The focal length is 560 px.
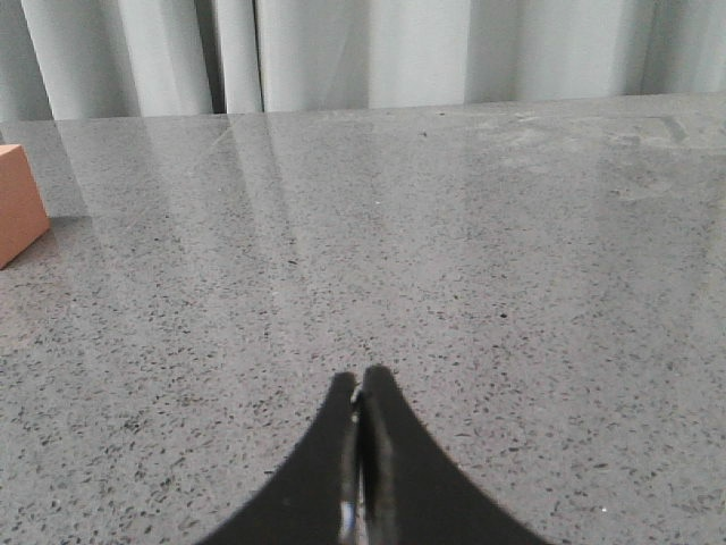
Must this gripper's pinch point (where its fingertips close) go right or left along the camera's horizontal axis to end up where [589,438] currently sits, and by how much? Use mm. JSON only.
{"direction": "right", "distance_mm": 78}

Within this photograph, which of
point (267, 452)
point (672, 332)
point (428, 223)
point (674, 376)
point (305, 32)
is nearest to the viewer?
point (267, 452)

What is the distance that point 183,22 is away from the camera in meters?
0.608

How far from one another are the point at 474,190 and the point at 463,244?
0.087m

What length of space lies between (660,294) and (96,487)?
0.847 ft

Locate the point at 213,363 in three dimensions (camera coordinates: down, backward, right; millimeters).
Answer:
(46, -248, -64)

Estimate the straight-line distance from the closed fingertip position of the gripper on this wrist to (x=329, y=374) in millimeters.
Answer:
123

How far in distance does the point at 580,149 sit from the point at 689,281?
211 millimetres

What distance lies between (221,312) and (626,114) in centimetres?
45.2

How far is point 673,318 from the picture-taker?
257mm

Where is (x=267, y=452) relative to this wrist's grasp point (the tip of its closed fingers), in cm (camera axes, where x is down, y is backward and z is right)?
(3.8, -8.5, -3.6)

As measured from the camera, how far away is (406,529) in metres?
0.062

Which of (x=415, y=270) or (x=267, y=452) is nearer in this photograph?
(x=267, y=452)

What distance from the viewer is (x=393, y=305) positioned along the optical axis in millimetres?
279

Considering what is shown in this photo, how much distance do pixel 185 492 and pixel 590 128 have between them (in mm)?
464

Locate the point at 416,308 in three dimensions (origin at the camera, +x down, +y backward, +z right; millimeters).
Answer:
(24, -277, 29)

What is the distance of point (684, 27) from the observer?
589mm

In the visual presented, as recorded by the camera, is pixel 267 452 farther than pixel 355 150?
No

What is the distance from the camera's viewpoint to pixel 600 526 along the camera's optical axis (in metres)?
0.170

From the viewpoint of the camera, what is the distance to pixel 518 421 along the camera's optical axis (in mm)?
208

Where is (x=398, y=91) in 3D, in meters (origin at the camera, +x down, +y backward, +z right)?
(-0.189, -0.631, 0.044)

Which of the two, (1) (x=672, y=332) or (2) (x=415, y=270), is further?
(2) (x=415, y=270)

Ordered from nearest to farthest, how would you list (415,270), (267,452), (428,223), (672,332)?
(267,452), (672,332), (415,270), (428,223)

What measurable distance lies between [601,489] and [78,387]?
206mm

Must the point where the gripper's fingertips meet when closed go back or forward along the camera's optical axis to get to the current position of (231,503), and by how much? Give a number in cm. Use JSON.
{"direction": "forward", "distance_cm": 6.8}

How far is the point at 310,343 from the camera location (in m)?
0.257

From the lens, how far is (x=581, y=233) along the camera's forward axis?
1.100ft
